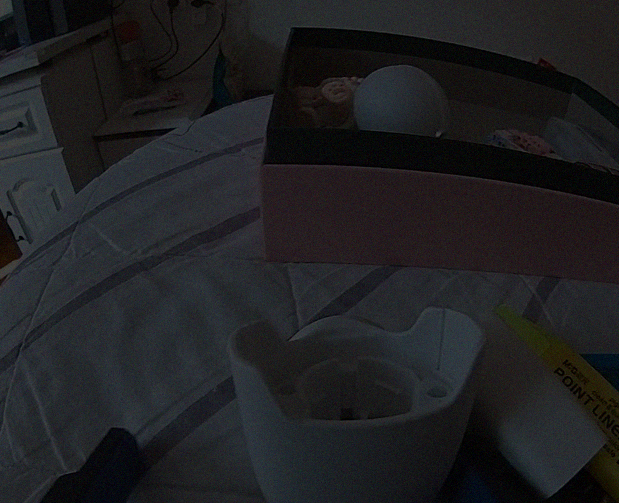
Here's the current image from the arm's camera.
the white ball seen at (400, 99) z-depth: 164 millimetres
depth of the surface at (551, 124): 263 millimetres
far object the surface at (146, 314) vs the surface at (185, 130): the surface at (185, 130)
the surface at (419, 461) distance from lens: 75 millimetres
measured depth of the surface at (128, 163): 239 millimetres
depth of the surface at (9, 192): 915 millimetres
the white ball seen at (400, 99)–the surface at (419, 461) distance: 141 millimetres
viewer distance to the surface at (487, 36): 1168 millimetres
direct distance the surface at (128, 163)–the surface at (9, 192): 992 millimetres
